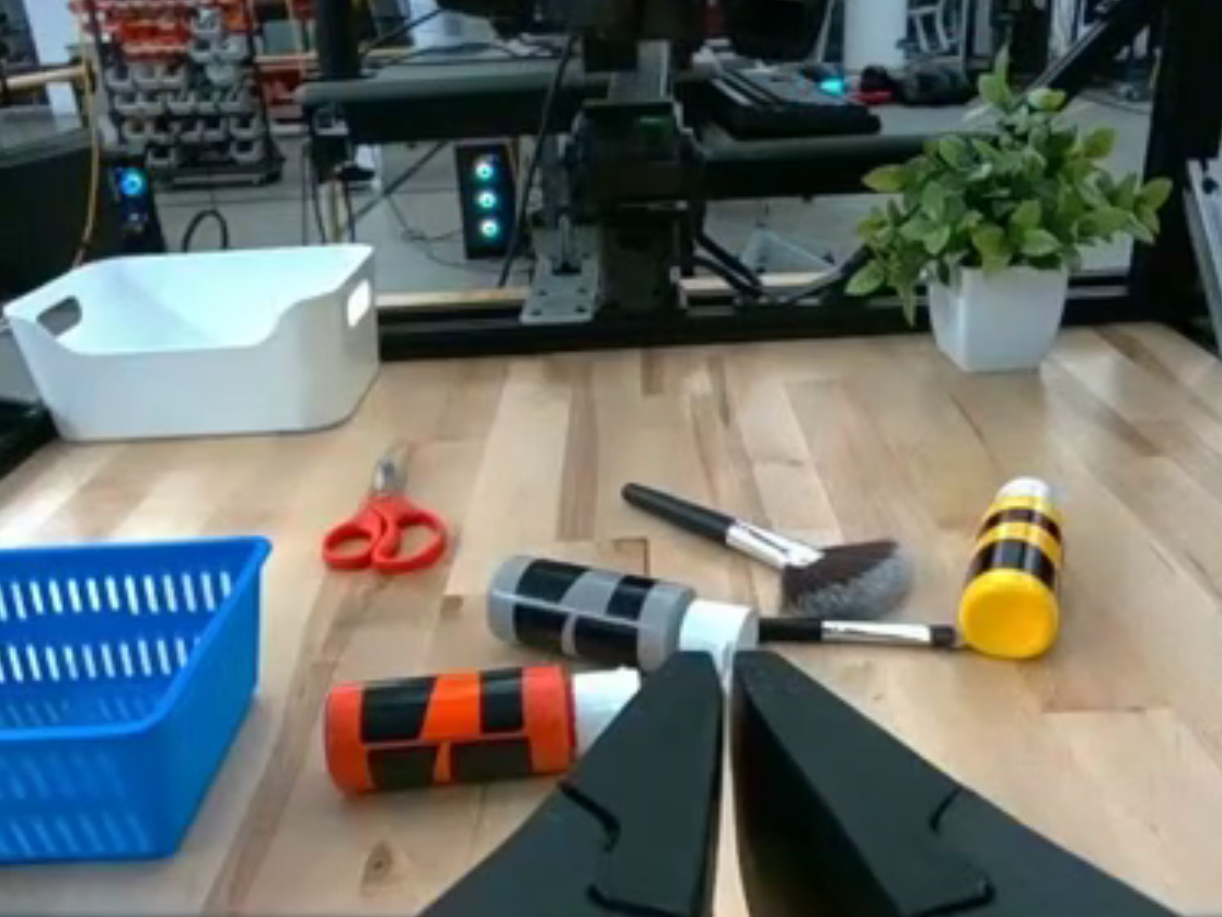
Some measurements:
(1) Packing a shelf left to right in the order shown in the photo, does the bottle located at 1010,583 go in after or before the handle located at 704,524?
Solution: after
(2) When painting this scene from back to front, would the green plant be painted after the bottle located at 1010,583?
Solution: no
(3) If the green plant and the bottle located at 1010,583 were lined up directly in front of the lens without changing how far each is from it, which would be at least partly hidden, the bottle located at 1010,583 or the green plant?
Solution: the green plant
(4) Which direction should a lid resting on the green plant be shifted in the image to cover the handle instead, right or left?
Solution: left
